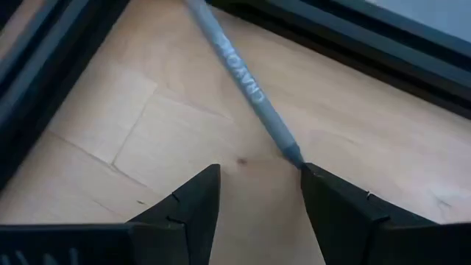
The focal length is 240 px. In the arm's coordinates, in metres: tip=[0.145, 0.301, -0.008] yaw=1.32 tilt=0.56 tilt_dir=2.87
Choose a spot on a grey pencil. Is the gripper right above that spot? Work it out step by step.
Grey pencil: at (239, 70)
Where the gripper would land: (258, 176)
Offset right in the picture: about -0.008 m
Offset up in the picture: about 0.053 m
Picture right, in the arm's axes = (cos(yaw), sin(yaw)) = (cos(1.32), sin(1.32)) = (0.248, 0.969)
Picture up, in the arm's axes = (-sin(yaw), cos(yaw)) = (-0.969, 0.248)
Move = offset right * picture right + offset up * picture up = -0.008 * (0.248, 0.969) + 0.053 * (-0.969, 0.248) = (-0.053, 0.005) m
Target = tip + move = (0.145, 0.301) + (-0.053, 0.005) = (0.092, 0.306) m
Length of the move = sqrt((-0.053)^2 + 0.005^2) = 0.053 m
Lined up (within 0.02 m)? 0.053 >= 0.02, so no
